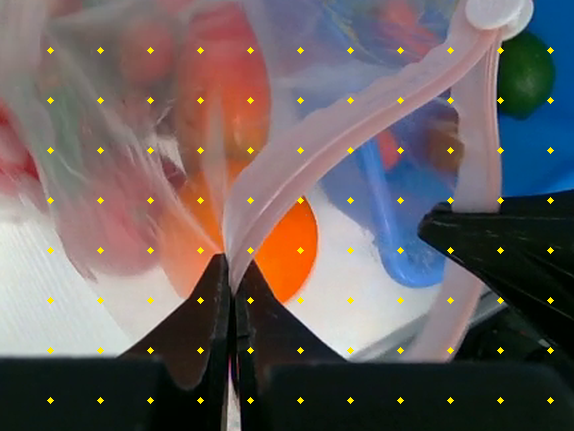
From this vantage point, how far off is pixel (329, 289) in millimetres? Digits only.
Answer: 516
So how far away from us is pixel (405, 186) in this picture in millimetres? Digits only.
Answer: 358
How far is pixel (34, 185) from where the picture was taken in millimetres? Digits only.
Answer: 354
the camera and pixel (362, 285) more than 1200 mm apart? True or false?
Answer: false
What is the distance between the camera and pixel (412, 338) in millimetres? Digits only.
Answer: 595
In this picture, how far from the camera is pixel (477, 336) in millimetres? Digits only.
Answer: 630
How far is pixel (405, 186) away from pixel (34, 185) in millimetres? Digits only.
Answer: 259
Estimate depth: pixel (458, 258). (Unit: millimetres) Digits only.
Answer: 205
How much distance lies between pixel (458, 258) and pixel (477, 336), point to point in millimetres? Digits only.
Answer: 471
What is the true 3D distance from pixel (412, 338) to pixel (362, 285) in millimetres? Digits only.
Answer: 108
